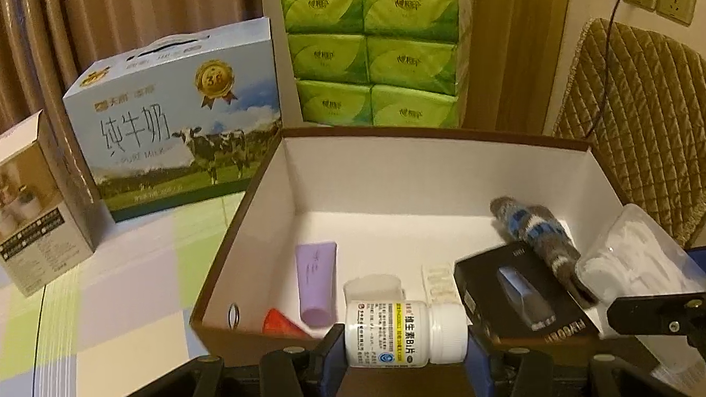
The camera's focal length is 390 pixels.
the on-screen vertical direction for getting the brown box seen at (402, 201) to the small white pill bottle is down
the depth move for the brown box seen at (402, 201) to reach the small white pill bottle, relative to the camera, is closer
